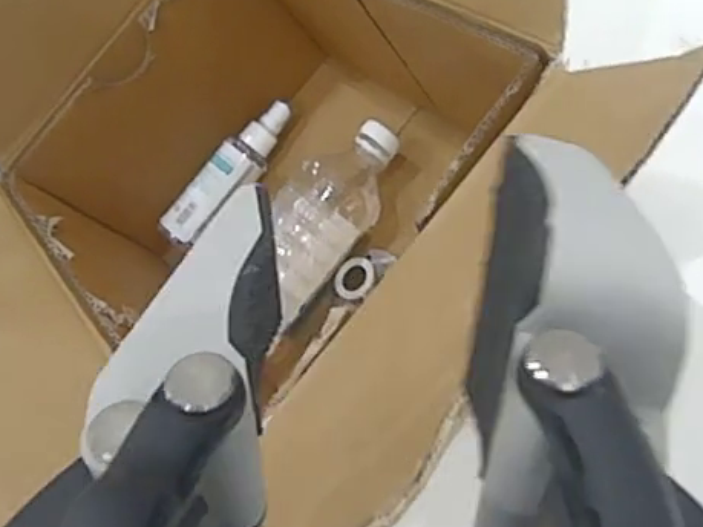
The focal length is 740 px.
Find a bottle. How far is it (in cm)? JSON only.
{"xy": [241, 161], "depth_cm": 56.8}
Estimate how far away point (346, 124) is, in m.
0.578
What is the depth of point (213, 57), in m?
0.549
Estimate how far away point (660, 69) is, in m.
0.229
